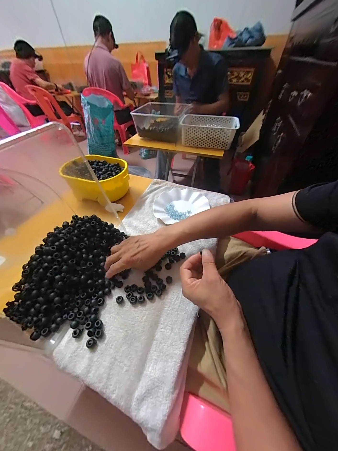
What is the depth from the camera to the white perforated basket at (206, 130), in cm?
93.4
